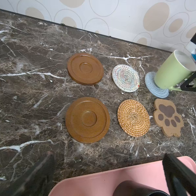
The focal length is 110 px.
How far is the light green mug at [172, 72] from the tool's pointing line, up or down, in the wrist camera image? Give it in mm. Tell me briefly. 2 mm up in the tool frame.
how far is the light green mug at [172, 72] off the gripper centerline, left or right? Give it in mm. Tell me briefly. My estimate is 196 mm right.
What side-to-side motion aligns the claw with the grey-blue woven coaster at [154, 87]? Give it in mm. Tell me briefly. Maybe 171 mm right.
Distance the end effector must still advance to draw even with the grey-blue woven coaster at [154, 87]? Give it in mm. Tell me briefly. Close to 312 mm.
